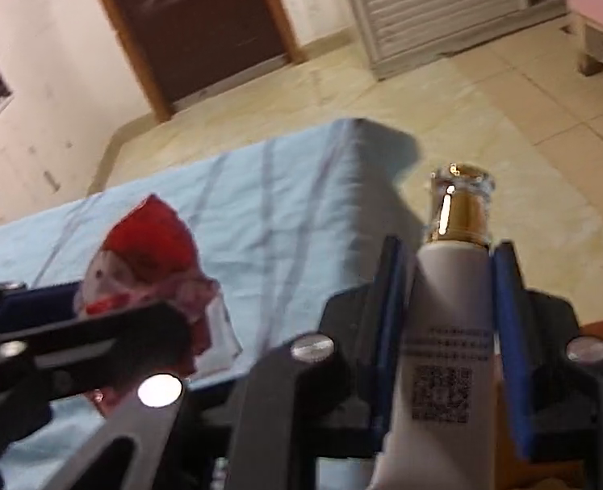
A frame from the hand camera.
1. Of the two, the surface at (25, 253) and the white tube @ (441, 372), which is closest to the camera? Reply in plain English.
That would be the white tube @ (441, 372).
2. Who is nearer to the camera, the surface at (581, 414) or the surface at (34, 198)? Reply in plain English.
The surface at (581, 414) is in front.
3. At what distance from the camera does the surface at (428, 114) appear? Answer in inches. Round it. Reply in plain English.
Looks like 67 inches.
